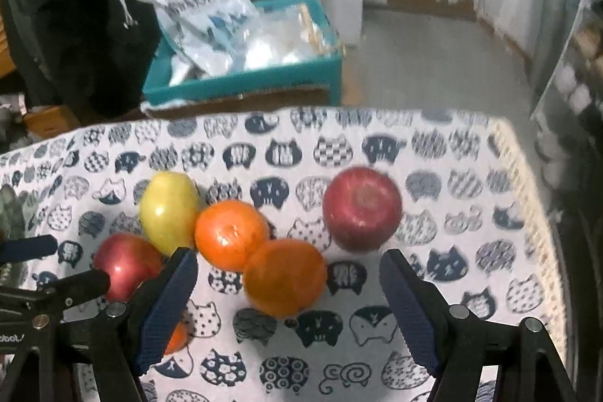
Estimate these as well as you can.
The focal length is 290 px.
the red apple at [360, 199] how wide
Answer:
6.5 centimetres
Looking at this photo, what's the depth of the red apple at [360, 199]?
Answer:
22.0 centimetres
distance the small orange at [229, 231] and the red apple at [360, 199]
Answer:
10.8 centimetres
